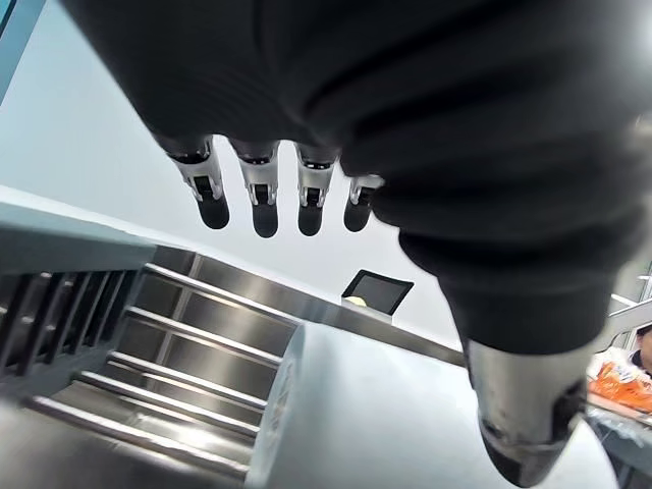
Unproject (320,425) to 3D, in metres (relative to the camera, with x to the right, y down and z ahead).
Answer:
(-0.005, 0.066, 0.118)

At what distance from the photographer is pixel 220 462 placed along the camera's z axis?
132 millimetres

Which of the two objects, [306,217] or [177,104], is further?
[306,217]

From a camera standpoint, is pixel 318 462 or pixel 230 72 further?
pixel 318 462

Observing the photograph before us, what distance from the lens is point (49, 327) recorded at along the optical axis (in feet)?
0.394

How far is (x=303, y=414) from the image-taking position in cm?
11.9

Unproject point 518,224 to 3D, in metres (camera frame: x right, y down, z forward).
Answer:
(0.033, -0.005, 0.055)

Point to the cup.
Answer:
(358, 406)

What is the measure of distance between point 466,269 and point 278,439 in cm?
9.4

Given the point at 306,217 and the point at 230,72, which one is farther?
the point at 306,217

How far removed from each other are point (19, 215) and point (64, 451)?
0.263 ft

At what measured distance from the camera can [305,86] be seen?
0.061m

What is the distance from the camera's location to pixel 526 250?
5.7 centimetres

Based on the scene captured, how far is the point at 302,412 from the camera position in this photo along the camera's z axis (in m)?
0.119

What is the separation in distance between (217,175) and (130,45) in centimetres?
9.1

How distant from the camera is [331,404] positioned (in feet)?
0.406

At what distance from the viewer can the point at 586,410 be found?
71mm

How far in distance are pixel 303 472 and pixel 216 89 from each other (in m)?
0.120
